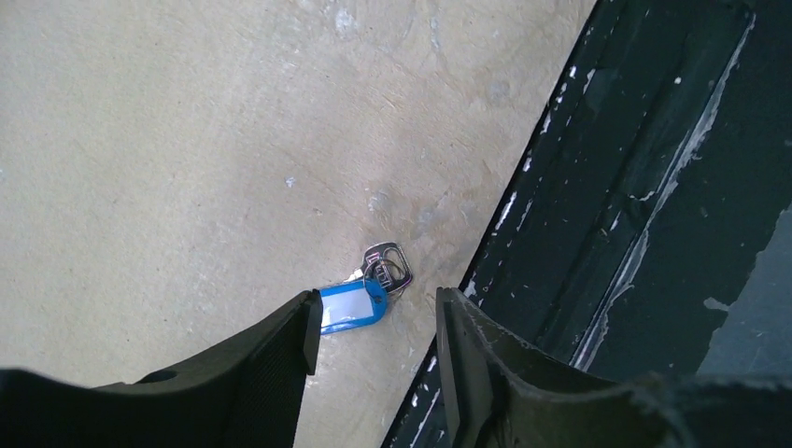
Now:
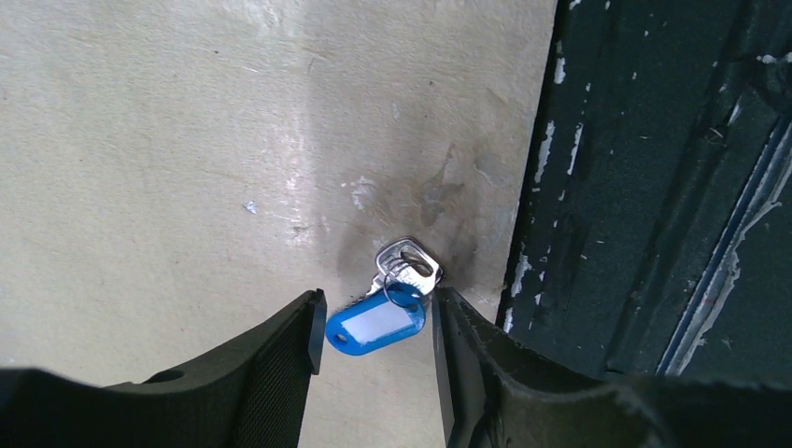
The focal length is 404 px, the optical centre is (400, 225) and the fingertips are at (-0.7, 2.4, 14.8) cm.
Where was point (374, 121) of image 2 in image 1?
[406, 154]
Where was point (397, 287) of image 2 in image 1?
[373, 280]
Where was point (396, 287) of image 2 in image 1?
[372, 279]
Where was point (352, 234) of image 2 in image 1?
[355, 227]
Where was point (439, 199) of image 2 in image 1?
[428, 221]
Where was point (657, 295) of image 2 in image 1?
[553, 343]
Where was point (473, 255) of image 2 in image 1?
[436, 272]
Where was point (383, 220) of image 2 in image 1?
[383, 224]
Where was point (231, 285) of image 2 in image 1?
[233, 239]
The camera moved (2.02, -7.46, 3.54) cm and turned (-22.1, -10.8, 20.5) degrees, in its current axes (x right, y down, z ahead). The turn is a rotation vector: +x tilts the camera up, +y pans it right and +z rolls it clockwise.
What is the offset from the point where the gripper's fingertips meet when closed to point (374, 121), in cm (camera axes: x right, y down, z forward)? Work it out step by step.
Same point in image 1: (406, 154)
Lens distortion: small
With the camera's turn undone = (406, 154) rotated by (22.1, 10.8, -20.5) degrees = (428, -40)
Disparity in y = -40 - 121 = -161 px
Pixels from centre = -40 - 225 = -265 px
Depth = (focal length * move down - pixels from centre * move ahead) / disparity = (404 * (-7.46) - (-265) * 3.54) / (-161) = (-3013.84 - (-938.1)) / (-161) = -2075.74 / (-161) = 12.9 cm
Right of the camera = (x - centre x) * depth / focal length = (374 - 400) * 12.9 / 404 = -0.8 cm
Down from the camera = (y - centre y) * depth / focal length = (121 - 225) * 12.9 / 404 = -3.3 cm
From the fingertips = (right, down, depth) - fingertips = (-0.8, -3.3, 12.9) - (-0.7, 2.4, 14.8) = (-0.1, -5.7, -1.9) cm
Is that point where the fingertips would close? no
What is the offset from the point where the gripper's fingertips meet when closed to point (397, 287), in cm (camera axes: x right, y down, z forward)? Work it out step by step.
Same point in image 1: (373, 280)
Lens distortion: small
With the camera's turn undone = (373, 280) rotated by (22.1, 10.8, -20.5) degrees = (442, 117)
Disparity in y = 117 - 287 = -170 px
Pixels from centre = 117 - 225 = -108 px
Depth = (focal length * move down - pixels from centre * move ahead) / disparity = (404 * (-7.46) - (-108) * 3.54) / (-170) = (-3013.84 - (-382.32)) / (-170) = -2631.52 / (-170) = 15.5 cm
Right of the camera = (x - centre x) * depth / focal length = (397 - 400) * 15.5 / 404 = -0.1 cm
Down from the camera = (y - centre y) * depth / focal length = (287 - 225) * 15.5 / 404 = 2.4 cm
From the fingertips = (right, down, depth) - fingertips = (-0.1, 2.4, 15.5) - (-0.7, 2.4, 14.8) = (0.6, 0.0, 0.7) cm
Is that point where the fingertips would close? yes
